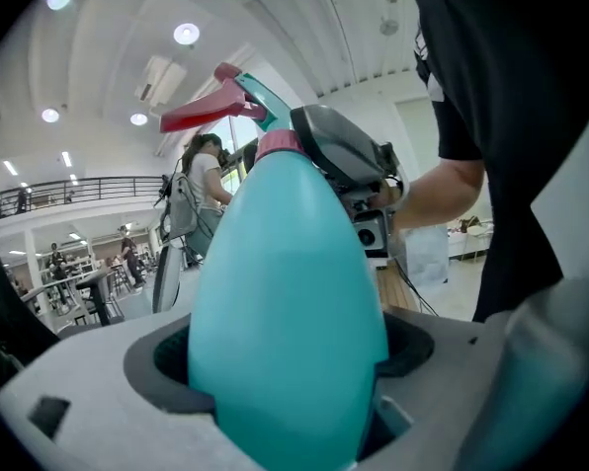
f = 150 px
### Which one's further back, point [216, 123] or point [372, 119]?
point [216, 123]

### Which one's further back, point [231, 143] or point [352, 113]?
point [231, 143]

### Which one's further back, point [355, 115] or point [224, 131]?
point [224, 131]

### point [344, 107] further than 10 ft from cam
no

### Give me the direct distance from point [231, 143] to point [216, 123]. Answer in feet. A rough figure will do.
roughly 4 ft

### Roughly how far is point [224, 131] from point [355, 115] in the actual scene? Answer in feet. A rough figure will do.
roughly 11 ft

